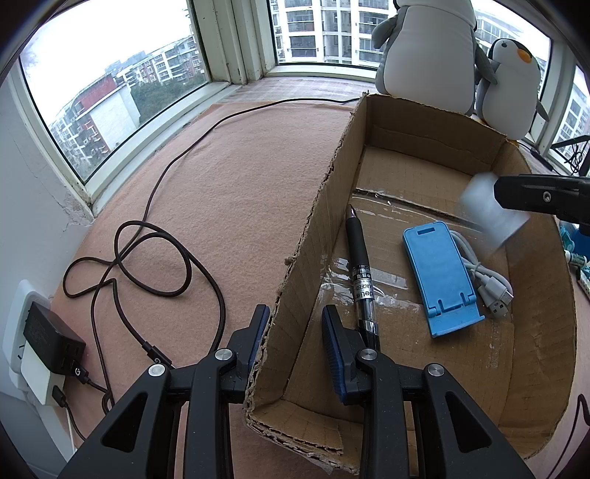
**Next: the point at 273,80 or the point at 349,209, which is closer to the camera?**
the point at 349,209

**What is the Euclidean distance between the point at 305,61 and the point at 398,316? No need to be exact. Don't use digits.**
fifty-five centimetres

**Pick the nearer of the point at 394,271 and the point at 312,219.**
the point at 312,219

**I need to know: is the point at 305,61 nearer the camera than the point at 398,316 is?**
no

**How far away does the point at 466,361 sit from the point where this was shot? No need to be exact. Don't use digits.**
ten centimetres

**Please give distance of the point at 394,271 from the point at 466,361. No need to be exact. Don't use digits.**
eight centimetres

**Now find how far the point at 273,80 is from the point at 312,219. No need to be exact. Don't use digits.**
forty-seven centimetres

